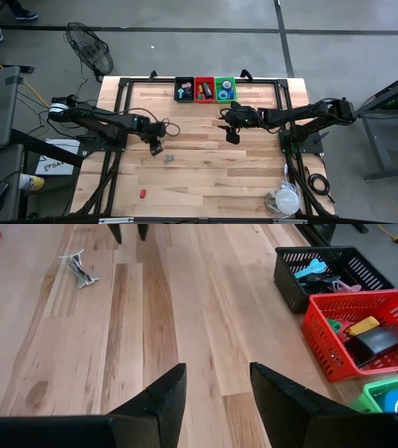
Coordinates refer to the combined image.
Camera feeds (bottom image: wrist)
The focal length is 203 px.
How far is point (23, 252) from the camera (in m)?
0.338
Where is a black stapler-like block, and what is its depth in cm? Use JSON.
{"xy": [367, 345], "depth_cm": 21.7}
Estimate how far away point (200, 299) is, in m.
0.317
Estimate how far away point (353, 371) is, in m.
0.209
